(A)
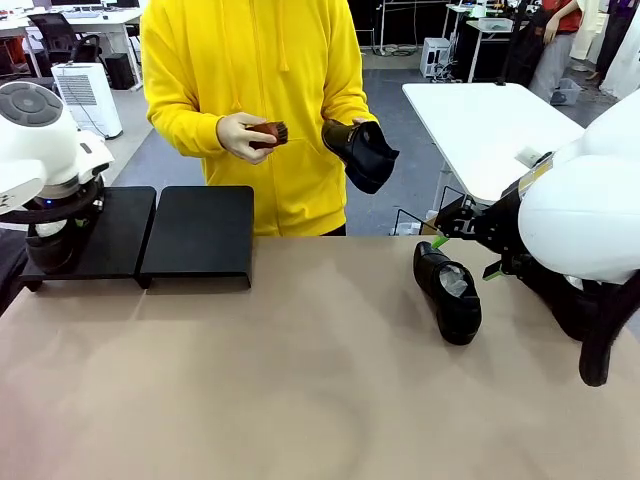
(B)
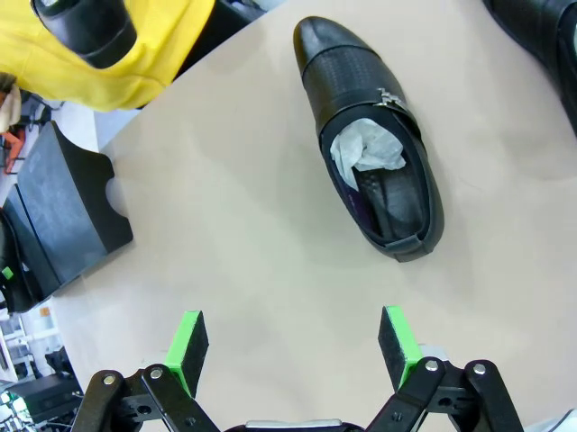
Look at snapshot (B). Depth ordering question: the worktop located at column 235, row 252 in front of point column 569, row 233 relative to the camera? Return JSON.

{"result": false}

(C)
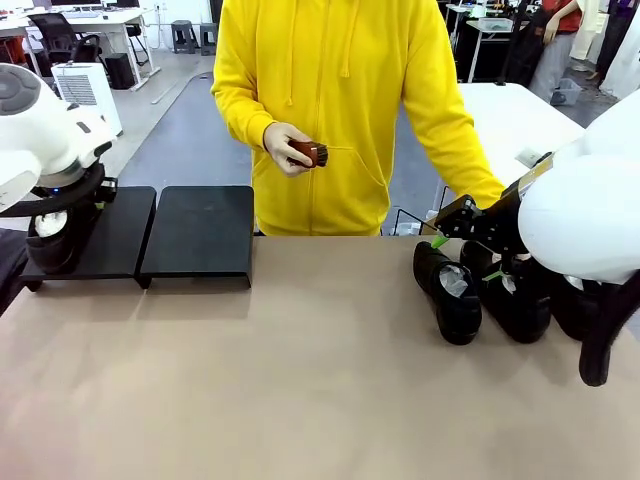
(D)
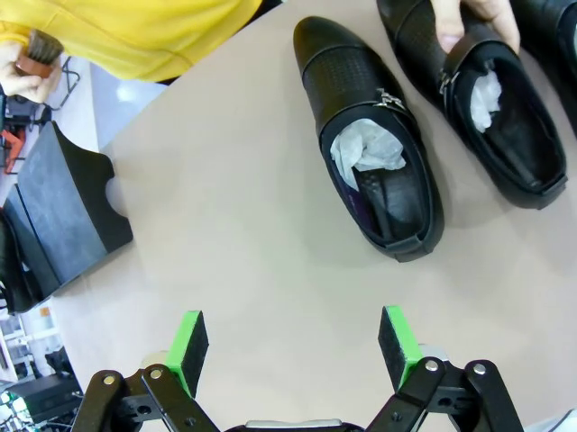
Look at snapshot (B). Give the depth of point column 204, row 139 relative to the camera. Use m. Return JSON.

{"result_m": 0.420}

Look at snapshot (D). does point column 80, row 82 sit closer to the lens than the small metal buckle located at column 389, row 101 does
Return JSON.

{"result": false}

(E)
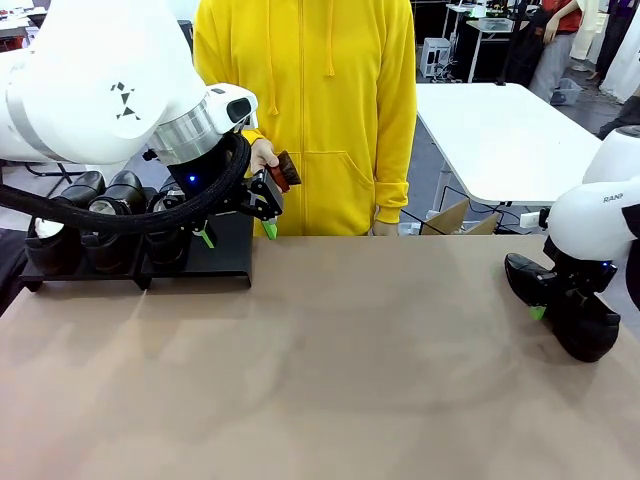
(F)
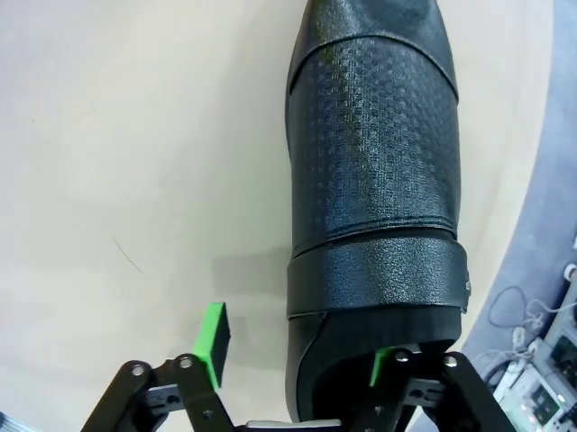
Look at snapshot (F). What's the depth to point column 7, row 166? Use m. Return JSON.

{"result_m": 0.160}

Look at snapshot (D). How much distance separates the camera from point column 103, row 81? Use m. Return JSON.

{"result_m": 1.972}

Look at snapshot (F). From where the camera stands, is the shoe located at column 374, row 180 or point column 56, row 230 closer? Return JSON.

{"result": "shoe located at column 374, row 180"}

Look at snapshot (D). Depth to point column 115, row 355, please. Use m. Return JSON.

{"result_m": 0.562}

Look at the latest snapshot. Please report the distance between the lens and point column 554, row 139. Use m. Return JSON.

{"result_m": 1.070}

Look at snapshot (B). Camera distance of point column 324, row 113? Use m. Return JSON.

{"result_m": 0.263}

